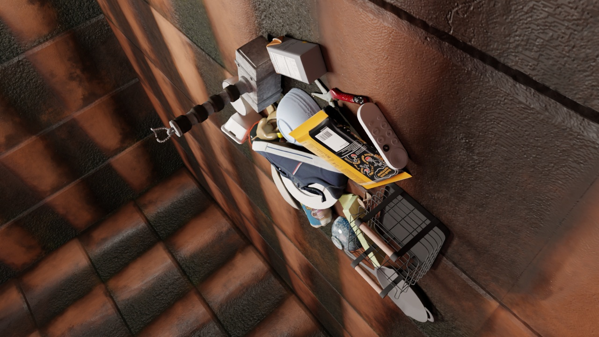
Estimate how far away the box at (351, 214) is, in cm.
111.8
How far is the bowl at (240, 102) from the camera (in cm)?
122.6
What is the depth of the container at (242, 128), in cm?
129.1
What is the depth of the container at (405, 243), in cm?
92.7
